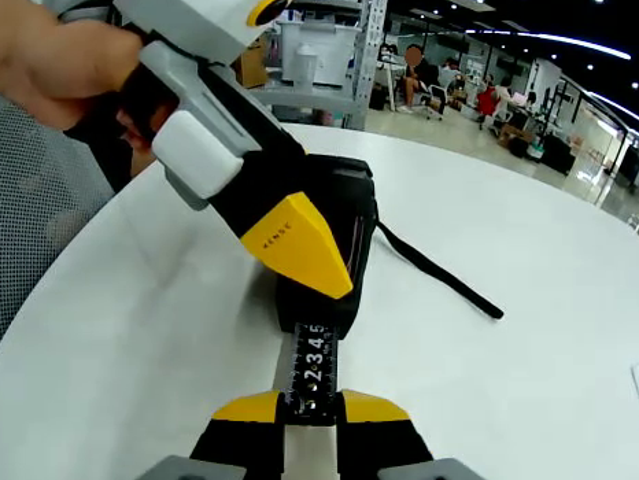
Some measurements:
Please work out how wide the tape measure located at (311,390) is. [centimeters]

roughly 2.0 centimeters

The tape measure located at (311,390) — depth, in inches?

4.5 inches, roughly.

